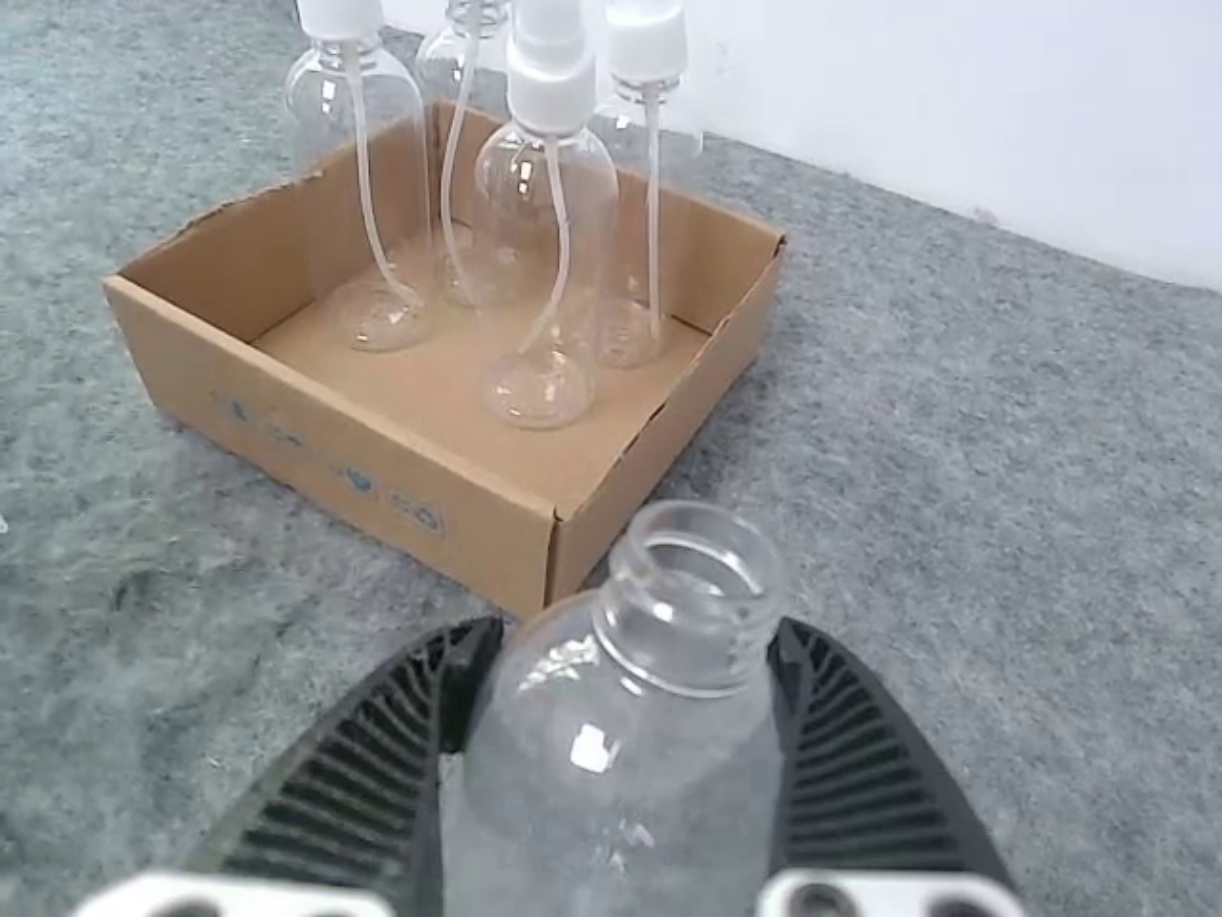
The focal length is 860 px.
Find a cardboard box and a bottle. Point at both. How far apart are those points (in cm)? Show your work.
Cardboard box: at (384, 438), depth ≈ 21.8 cm
Bottle: at (354, 104), depth ≈ 25.7 cm
Gap in the image plane ≈ 10.2 cm
Depth gap = 25.7 - 21.8 = 3.9 cm
Distance = √(gap in the image plane² + depth gap²) = √(10.2² + 3.9²) = 10.9 cm
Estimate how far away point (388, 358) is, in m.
0.313
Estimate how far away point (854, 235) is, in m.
0.411
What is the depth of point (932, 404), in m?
0.334
